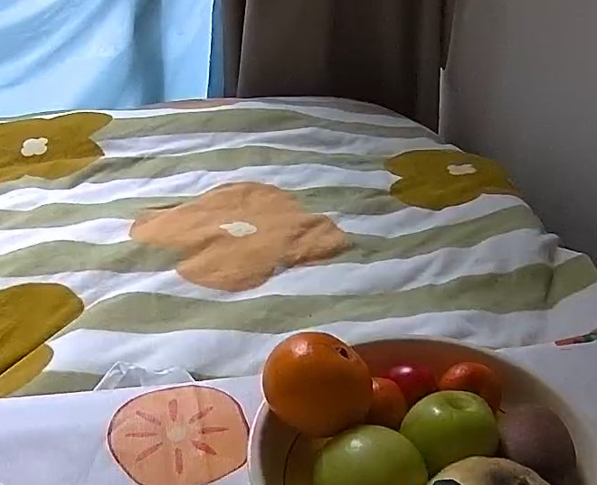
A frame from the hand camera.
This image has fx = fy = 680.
How far is the spot at 71,67 from me, looking through this camera? Roughly is fine. Write numbers in words.
sixty inches
How much further from the camera does the spot at 504,203 appear to be than the spot at 110,290? Roughly is fine. Write numbers in words.
eight inches
Which has the larger distance to the camera, the spot at 124,205 or the spot at 108,19?
the spot at 108,19
Order the spot at 90,468 and the spot at 40,350 by distance to the camera: which is closest?
the spot at 90,468
Judging from the image, how far is the spot at 71,67 from the spot at 504,203? Roughly is fine. Write numbers in words.
forty-two inches
